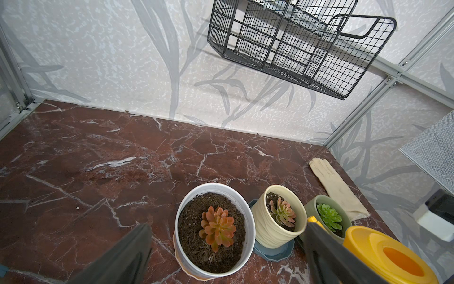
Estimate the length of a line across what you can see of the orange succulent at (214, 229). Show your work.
Real span ≈ 5.2 cm
Edges: (202, 227), (234, 232)
Span in pixels = sqrt((234 - 202)^2 + (232 - 227)^2) = 32 px
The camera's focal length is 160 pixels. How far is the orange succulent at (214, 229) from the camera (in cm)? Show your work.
Distance from the camera = focal length * real span / span in pixels = 160 * 5.2 / 32 = 26.0 cm
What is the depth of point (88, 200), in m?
0.314
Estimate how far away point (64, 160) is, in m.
0.349
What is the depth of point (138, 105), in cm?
53.1
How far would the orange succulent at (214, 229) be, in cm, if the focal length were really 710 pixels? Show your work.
Distance from the camera = focal length * real span / span in pixels = 710 * 5.2 / 32 = 115.4 cm
